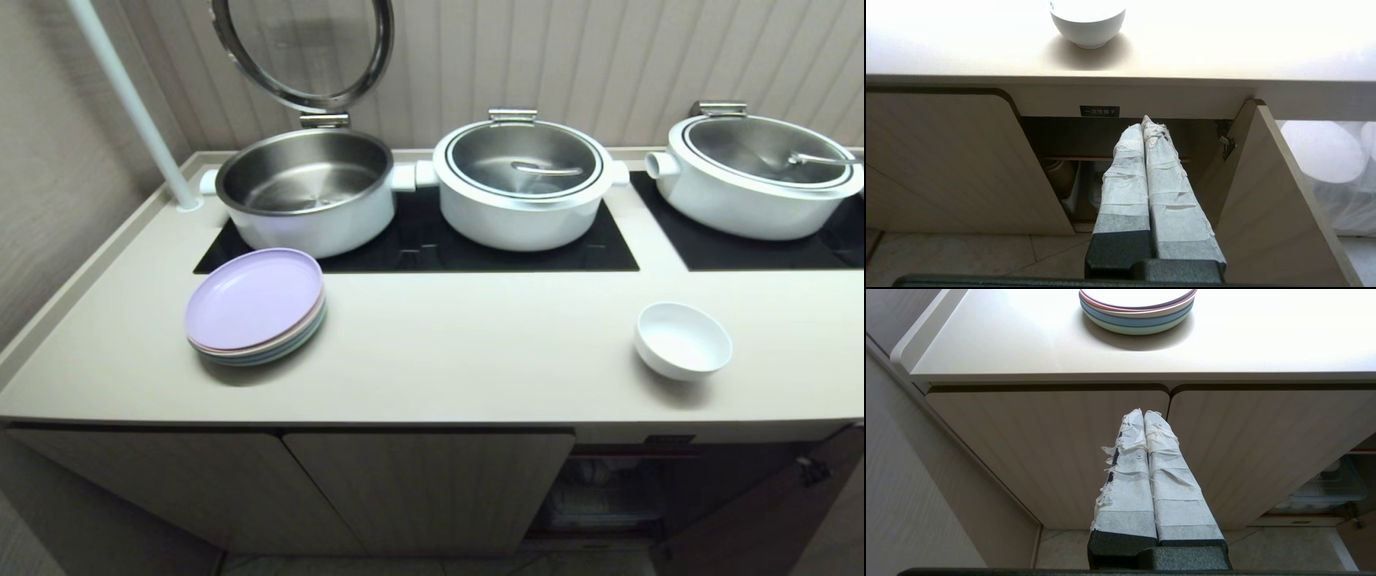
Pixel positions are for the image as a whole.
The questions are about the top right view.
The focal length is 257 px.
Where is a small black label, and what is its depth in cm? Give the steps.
Pixel: (1100, 111)
Edge pixels: (1080, 111), (1119, 111)
Span in pixels = 1119 − 1080 = 39 px
Physical span ≈ 6.4 cm
Distance from the camera = focal length × physical span / span in pixels = 257 × 6.4 / 39 = 42.2 cm
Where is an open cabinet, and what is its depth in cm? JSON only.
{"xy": [1089, 140], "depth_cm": 77.6}
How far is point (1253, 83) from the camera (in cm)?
35.5
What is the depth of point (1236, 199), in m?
0.454
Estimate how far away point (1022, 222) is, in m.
0.929
